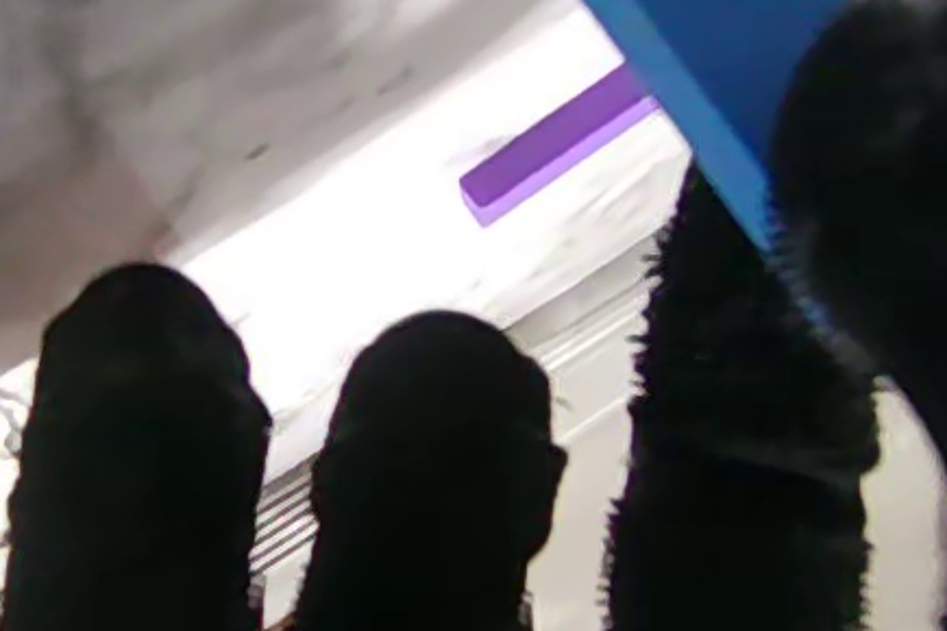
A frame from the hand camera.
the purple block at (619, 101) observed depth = 19.1 cm
